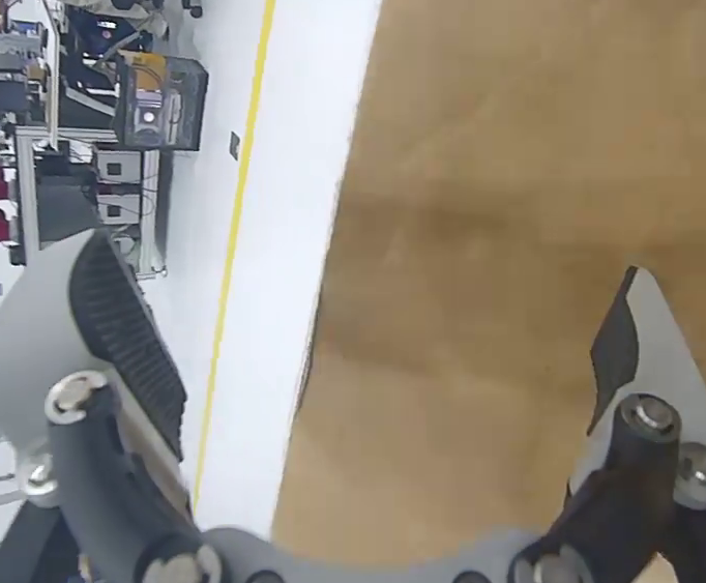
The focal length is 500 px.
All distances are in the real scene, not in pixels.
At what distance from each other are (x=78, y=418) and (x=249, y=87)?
2.322 m

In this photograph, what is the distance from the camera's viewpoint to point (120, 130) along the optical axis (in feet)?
8.655

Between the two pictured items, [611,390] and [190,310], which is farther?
[190,310]

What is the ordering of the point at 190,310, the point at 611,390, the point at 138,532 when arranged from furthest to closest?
the point at 190,310, the point at 611,390, the point at 138,532

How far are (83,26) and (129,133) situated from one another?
0.971m

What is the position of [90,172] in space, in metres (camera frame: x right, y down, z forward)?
(-1.796, -0.810, 3.359)

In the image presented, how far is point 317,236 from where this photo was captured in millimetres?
1835

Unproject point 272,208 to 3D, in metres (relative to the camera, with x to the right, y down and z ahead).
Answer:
(-0.341, -0.353, 2.112)

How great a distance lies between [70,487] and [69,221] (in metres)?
3.901

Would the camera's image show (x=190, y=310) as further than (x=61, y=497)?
Yes

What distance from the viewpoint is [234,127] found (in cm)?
234.4

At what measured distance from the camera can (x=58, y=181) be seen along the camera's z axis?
340.8 centimetres

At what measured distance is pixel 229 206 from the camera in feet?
8.262

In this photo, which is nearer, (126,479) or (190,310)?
(126,479)

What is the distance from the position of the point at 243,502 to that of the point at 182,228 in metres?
1.681

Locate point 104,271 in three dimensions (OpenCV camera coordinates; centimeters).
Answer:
(-5.1, -0.4, 10.3)

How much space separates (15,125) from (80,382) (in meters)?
3.465

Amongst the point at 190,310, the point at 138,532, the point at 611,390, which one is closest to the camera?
the point at 138,532

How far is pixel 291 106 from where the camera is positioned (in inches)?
73.90

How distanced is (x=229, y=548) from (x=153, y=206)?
358.4cm

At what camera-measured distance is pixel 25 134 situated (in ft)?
9.276

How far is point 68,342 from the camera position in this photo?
0.088 meters

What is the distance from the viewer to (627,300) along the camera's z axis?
0.102 meters
